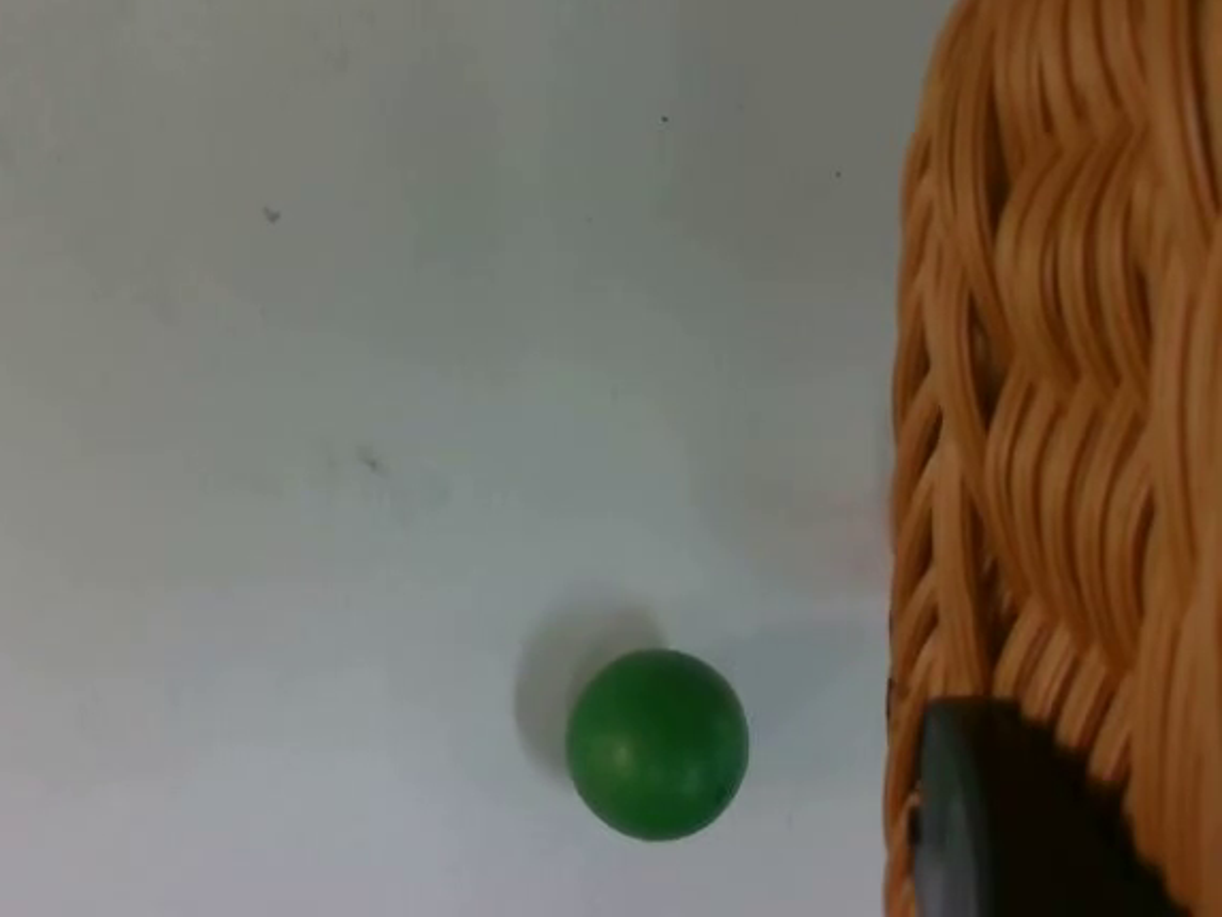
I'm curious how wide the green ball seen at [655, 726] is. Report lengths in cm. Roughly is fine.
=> 4 cm
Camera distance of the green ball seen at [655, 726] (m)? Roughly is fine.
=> 0.30 m
